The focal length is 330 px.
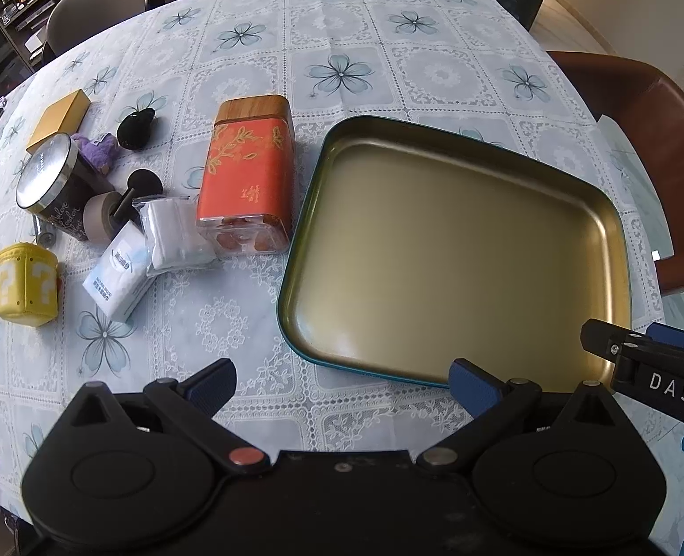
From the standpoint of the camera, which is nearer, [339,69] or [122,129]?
[122,129]

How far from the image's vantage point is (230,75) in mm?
328

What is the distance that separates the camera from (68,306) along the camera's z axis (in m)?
0.249

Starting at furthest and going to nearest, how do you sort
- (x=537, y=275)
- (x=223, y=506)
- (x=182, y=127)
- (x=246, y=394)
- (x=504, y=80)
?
(x=504, y=80)
(x=182, y=127)
(x=537, y=275)
(x=246, y=394)
(x=223, y=506)

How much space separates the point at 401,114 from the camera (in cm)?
30.6

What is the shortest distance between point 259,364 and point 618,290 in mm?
331

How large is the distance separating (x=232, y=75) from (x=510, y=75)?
1.162 ft

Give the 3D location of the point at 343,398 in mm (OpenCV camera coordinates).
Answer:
(1, 88, 231)

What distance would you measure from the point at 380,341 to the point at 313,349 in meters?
0.050

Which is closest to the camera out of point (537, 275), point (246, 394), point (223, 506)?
point (223, 506)

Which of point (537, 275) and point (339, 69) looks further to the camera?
point (339, 69)

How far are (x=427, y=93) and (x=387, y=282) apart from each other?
224mm

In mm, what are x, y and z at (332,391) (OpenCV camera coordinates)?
(-7, 83, 233)

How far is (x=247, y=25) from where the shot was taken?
1.194 ft

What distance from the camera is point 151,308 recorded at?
0.250 metres

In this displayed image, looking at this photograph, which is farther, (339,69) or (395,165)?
(339,69)

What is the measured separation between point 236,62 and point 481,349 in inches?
16.37

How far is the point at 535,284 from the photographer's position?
25.3cm

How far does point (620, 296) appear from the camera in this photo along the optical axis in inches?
9.07

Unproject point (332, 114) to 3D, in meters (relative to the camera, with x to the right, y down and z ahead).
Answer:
(-0.010, -0.164, 0.304)

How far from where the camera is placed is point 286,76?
0.324 meters

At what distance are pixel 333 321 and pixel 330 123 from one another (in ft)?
0.631

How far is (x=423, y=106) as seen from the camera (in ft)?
1.018
